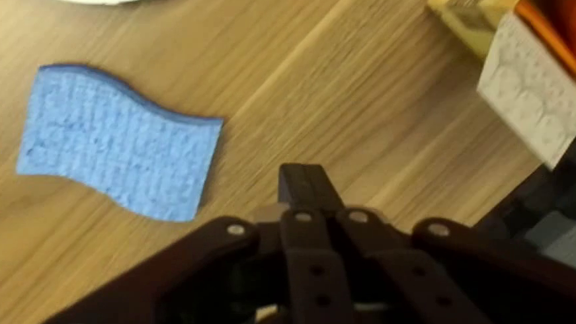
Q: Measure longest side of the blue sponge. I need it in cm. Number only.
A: 10.8
